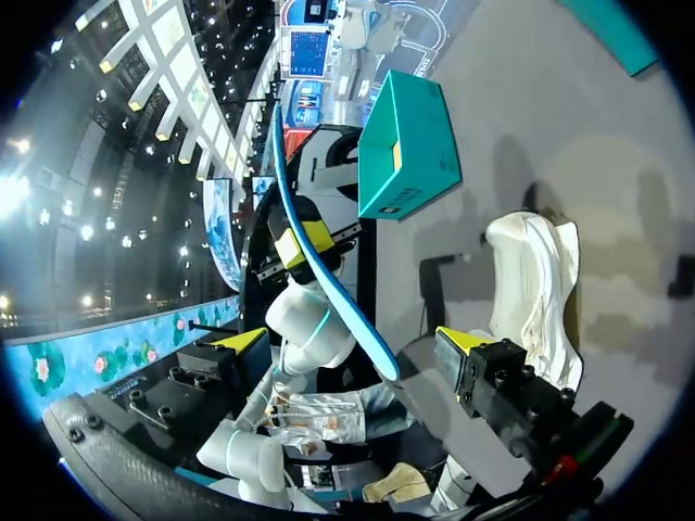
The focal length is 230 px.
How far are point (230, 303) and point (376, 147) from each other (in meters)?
7.386

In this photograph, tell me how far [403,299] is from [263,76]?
29.341 ft

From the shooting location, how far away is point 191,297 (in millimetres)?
5496

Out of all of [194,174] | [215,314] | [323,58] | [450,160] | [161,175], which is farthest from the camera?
[215,314]

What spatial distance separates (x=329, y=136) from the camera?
2.842 m

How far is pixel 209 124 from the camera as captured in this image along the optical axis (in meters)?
5.364

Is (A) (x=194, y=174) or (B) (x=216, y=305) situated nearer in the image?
(A) (x=194, y=174)

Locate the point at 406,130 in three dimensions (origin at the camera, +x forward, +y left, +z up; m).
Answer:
(0.407, -0.108, 0.238)

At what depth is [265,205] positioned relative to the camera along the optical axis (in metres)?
2.634

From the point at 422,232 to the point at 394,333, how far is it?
1.248 ft

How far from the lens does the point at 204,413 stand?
0.047 meters

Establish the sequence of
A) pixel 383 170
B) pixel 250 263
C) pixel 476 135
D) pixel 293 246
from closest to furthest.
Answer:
pixel 293 246, pixel 476 135, pixel 383 170, pixel 250 263

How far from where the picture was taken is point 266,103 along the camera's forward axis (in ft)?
21.522

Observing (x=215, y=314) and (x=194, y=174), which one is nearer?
(x=194, y=174)

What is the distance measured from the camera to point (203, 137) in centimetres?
531.2

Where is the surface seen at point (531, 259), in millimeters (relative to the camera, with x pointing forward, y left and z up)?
(179, -179, -10)

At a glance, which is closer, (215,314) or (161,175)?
(161,175)

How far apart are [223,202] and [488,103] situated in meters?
7.215

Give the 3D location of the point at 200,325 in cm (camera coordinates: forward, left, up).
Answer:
(563.8, 462.6, -227.5)

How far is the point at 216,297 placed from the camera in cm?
636.3

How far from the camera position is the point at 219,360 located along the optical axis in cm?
6.5

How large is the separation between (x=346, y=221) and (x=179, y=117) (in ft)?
19.599

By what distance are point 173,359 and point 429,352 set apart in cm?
685.7
